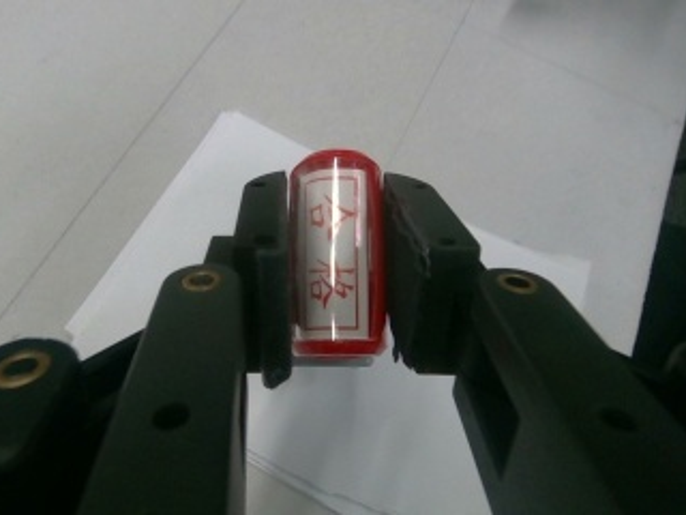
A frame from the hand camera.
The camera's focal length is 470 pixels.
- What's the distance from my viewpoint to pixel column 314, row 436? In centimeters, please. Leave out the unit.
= 14.6
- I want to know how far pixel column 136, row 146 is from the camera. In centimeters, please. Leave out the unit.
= 17.3
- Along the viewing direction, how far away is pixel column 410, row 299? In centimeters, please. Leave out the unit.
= 9.1
